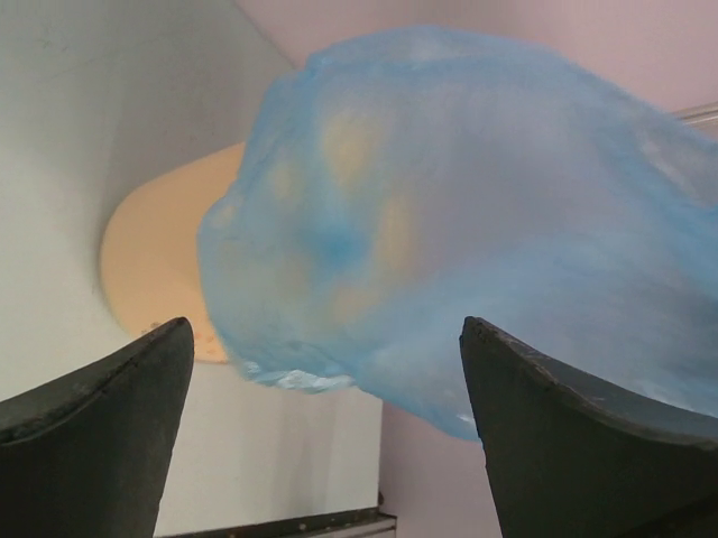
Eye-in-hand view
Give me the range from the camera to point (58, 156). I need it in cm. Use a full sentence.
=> The distance between the lens and point (58, 156) is 44.7 cm.
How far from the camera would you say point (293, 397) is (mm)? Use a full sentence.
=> The z-distance from the camera to point (293, 397) is 721 mm.
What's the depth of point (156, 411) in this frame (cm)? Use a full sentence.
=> The camera sees point (156, 411) at a depth of 11.3 cm.
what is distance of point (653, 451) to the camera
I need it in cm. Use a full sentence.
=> Point (653, 451) has a depth from the camera of 6.3 cm.
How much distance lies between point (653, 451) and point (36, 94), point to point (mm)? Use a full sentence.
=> The distance from point (653, 451) to point (36, 94) is 538 mm.
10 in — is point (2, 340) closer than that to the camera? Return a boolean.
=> False
